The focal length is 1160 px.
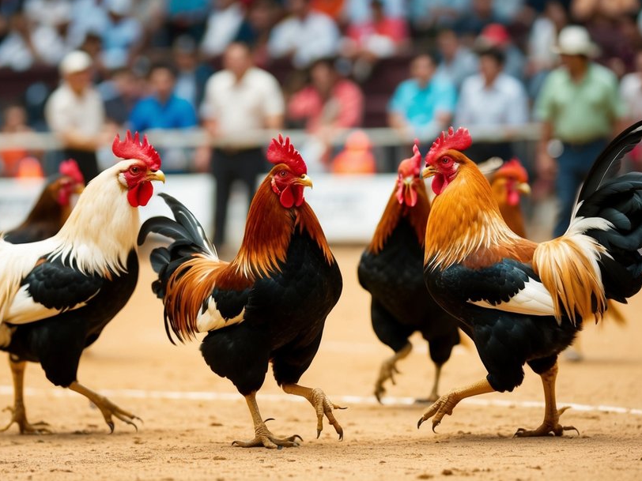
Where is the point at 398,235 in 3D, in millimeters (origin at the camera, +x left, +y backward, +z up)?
(-492, -7474, 30)

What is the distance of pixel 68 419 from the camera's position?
758 cm

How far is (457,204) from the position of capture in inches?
252

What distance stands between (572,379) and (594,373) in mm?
366

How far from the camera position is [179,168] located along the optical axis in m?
15.8

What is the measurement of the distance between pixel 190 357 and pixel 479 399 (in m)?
3.04

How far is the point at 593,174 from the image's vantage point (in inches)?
251

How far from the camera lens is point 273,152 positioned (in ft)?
20.1

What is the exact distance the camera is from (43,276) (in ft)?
21.9

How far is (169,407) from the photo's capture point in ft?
26.0

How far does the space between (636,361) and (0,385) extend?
5043 millimetres

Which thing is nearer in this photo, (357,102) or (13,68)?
(357,102)

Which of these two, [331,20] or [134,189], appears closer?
[134,189]

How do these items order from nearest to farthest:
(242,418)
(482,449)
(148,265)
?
1. (482,449)
2. (242,418)
3. (148,265)

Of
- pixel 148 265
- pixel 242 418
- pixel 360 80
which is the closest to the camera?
pixel 242 418

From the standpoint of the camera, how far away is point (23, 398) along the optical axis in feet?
24.5

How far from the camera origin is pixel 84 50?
17.7 meters

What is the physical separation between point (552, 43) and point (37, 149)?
276 inches

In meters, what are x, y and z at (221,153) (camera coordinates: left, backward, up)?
(1.27, -14.79, 1.11)

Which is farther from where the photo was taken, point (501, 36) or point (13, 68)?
point (13, 68)

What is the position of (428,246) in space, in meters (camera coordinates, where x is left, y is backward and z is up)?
(-0.60, -6.50, -0.04)

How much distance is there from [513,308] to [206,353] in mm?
1642

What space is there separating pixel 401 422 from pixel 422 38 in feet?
36.0
